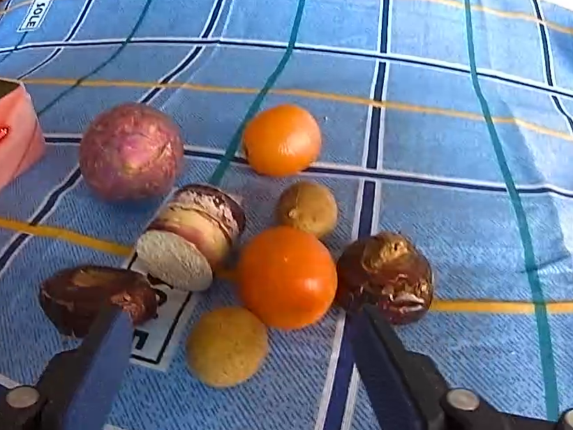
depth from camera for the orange 135 millimetres
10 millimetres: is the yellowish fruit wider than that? yes
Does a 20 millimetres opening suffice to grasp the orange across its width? no
